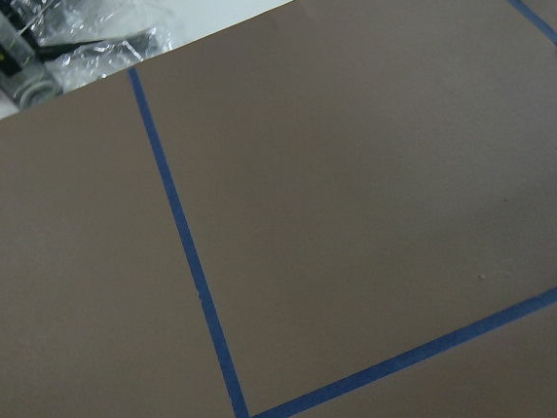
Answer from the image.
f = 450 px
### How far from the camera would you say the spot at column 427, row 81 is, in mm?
About 441 mm from the camera.

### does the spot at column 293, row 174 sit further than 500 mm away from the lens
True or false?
false

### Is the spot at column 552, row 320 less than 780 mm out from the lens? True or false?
true

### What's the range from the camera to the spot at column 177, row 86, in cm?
Around 48.7 cm.

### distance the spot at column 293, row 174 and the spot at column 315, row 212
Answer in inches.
They're about 1.7 in apart.

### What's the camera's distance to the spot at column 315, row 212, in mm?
Estimated at 393 mm.

